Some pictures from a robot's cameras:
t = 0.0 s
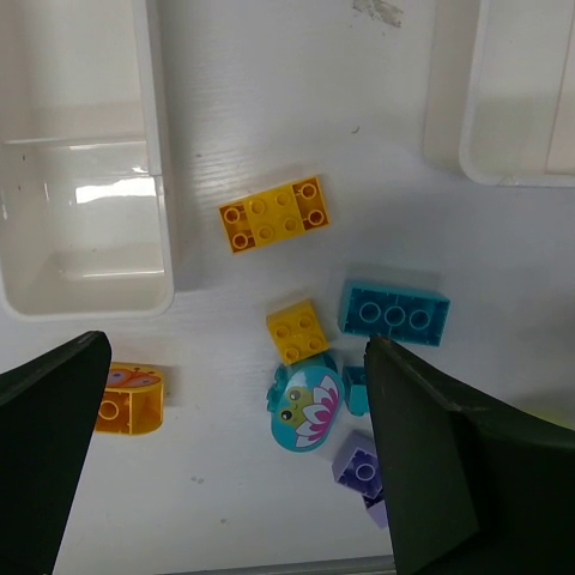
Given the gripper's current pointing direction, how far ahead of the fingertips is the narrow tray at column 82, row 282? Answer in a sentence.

In the pointing direction, the distance still to close between the jaws and the narrow tray at column 82, row 282 is 118 mm.

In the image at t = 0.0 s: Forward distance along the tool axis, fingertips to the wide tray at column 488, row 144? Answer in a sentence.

The forward distance from the fingertips along the approach axis to the wide tray at column 488, row 144 is 172 mm.

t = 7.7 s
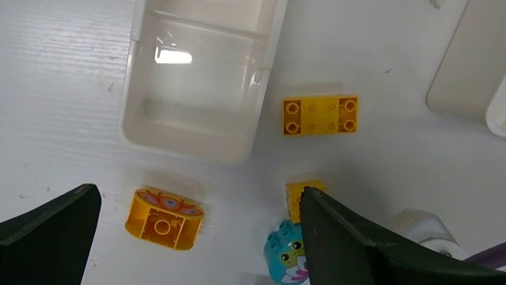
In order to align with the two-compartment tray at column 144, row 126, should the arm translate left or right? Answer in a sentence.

The lateral correction needed for the two-compartment tray at column 144, row 126 is to the left.

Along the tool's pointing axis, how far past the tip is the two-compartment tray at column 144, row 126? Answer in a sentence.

The gripper's remaining advance to be level with the two-compartment tray at column 144, row 126 is 126 mm.

